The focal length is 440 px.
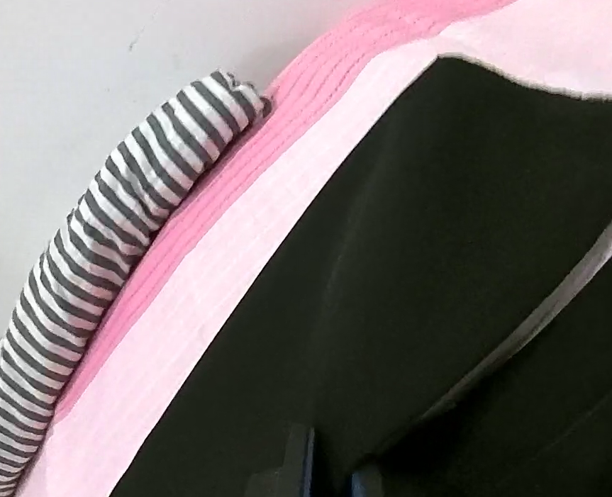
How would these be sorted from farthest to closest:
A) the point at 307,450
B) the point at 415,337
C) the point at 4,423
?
the point at 4,423 > the point at 415,337 > the point at 307,450

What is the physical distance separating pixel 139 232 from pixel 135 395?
0.470 feet

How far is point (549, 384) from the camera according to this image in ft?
0.352

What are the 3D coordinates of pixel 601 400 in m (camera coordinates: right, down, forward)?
(0.082, 0.039, 0.095)

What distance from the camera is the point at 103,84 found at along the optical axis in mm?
394

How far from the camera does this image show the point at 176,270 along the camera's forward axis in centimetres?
30.5

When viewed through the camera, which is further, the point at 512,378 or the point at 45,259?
the point at 45,259

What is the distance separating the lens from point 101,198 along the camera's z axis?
33.5 centimetres

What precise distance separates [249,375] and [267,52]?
1.245ft

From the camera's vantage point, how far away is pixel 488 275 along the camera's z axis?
0.128 metres

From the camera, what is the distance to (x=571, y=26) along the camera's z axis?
21.3cm

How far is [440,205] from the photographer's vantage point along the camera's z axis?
0.149 metres

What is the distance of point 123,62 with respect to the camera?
15.46 inches

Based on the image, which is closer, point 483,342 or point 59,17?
point 483,342

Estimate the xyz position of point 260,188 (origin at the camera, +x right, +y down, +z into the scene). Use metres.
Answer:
(-0.030, -0.040, 0.284)

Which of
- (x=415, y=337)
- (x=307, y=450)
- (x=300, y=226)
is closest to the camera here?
(x=307, y=450)

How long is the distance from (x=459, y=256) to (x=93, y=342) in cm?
33.9

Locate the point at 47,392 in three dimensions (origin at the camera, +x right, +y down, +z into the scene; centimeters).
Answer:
(-24.8, 12.5, 34.7)

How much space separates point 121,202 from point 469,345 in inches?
11.86

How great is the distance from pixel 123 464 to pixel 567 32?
38.0 cm

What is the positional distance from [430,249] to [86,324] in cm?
32.5

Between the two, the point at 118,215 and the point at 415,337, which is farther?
the point at 118,215

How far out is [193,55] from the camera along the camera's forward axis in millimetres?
417
